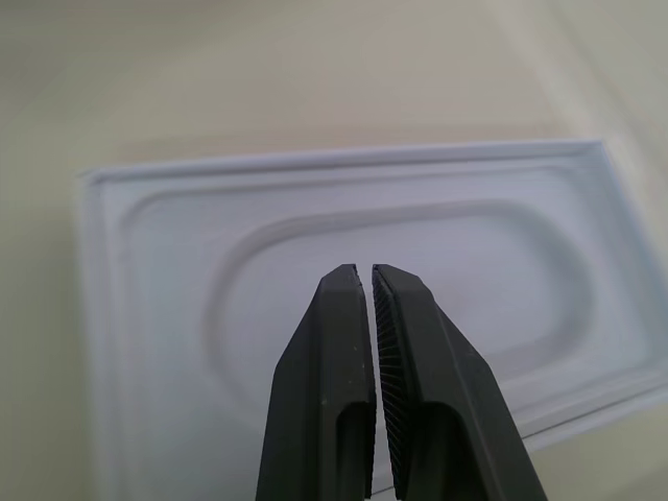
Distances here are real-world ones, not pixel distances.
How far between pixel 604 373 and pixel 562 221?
54 millimetres

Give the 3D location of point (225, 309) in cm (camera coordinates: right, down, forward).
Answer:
(-2.6, 1.5, 10.5)

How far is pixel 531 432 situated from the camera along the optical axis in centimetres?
12.2

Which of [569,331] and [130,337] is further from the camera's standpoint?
[569,331]

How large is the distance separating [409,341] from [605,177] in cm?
14.7

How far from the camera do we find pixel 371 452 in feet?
0.200

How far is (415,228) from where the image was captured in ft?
0.439

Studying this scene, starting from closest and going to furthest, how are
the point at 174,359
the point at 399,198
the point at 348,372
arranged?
the point at 348,372 < the point at 174,359 < the point at 399,198

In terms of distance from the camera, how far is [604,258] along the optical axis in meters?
0.152

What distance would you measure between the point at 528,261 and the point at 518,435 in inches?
3.88

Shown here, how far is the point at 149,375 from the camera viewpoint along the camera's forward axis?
0.317 feet

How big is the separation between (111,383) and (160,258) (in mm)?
32

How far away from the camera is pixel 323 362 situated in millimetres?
63

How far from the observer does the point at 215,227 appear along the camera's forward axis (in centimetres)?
11.3

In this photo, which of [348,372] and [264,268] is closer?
[348,372]

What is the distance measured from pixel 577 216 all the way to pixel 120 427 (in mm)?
164

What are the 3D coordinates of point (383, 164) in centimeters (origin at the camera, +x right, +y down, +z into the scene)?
(1.9, -2.9, 14.1)

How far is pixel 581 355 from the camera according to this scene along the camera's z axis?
13.5 centimetres

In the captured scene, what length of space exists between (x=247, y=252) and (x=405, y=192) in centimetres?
5.8

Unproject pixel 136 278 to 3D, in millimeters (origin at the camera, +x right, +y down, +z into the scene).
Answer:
(-48, 7, 103)

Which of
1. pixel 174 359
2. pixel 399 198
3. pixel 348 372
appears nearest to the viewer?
pixel 348 372

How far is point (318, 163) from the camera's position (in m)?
0.131
